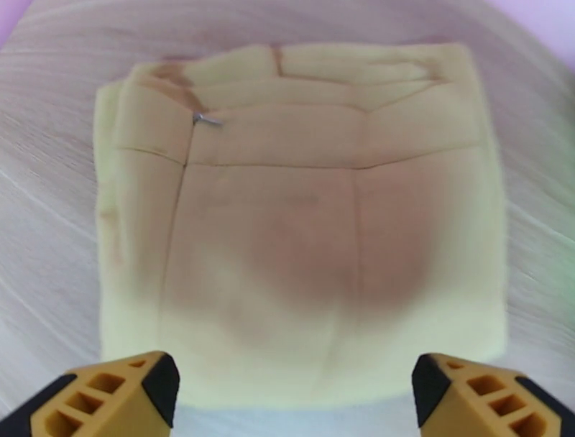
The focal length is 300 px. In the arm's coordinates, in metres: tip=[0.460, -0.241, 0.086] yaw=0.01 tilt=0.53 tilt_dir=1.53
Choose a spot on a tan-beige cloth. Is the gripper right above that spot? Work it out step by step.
Tan-beige cloth: at (304, 244)
Spot straight below the gripper: (292, 320)
Offset right in the picture: about 0.006 m
Offset up in the picture: about 0.041 m
Picture right, in the arm's axes = (cos(yaw), sin(yaw)) = (cos(0.01), sin(0.01)) = (1.000, 0.010)
Picture up, in the arm's axes = (-sin(yaw), cos(yaw)) = (-0.010, 1.000)
Move = offset right * picture right + offset up * picture up = 0.006 * (1.000, 0.010) + 0.041 * (-0.010, 1.000) = (0.006, 0.041) m
New position = tip + move = (0.460, -0.241) + (0.006, 0.041) = (0.466, -0.200) m
Distance to move = sqrt(0.006^2 + 0.041^2) = 0.041 m
Lined up (within 0.02 m)? 0.041 >= 0.02, so no
